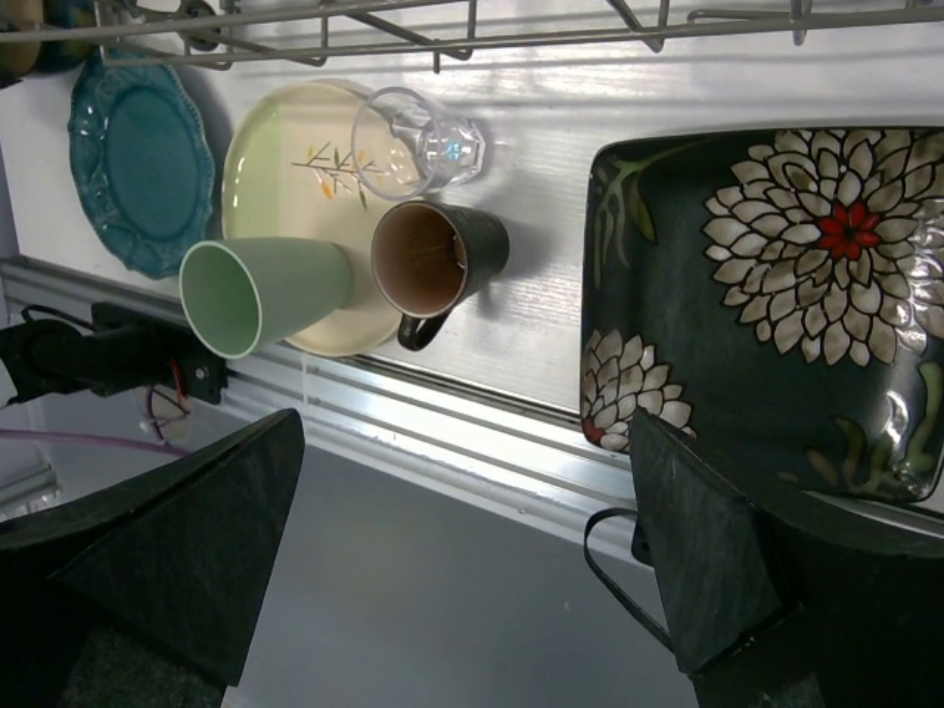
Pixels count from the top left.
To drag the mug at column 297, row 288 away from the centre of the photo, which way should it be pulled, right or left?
Left
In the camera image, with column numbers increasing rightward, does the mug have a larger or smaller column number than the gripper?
Smaller
